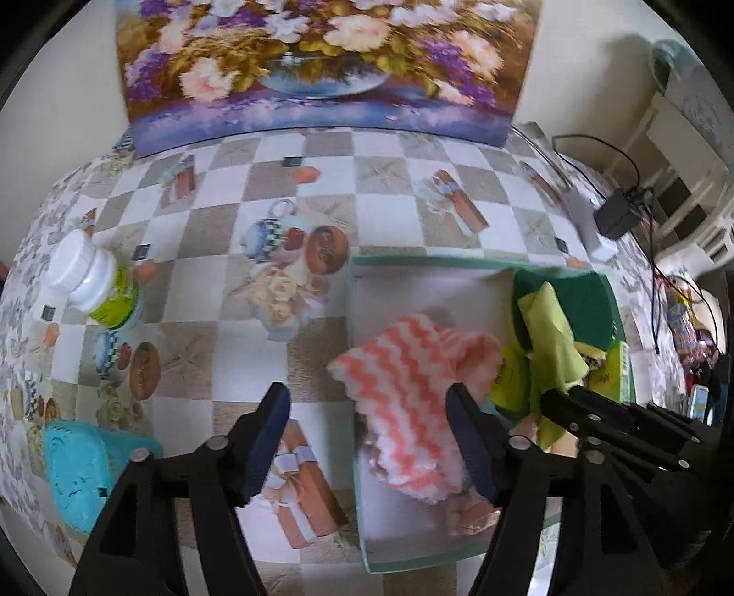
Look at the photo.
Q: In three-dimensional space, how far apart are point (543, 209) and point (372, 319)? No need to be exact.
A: Approx. 29 cm
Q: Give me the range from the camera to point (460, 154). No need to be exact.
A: Approx. 33 cm
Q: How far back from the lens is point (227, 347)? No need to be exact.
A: Approx. 21 cm
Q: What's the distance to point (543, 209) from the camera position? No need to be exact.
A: Approx. 30 cm
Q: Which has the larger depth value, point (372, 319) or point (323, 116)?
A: Point (323, 116)
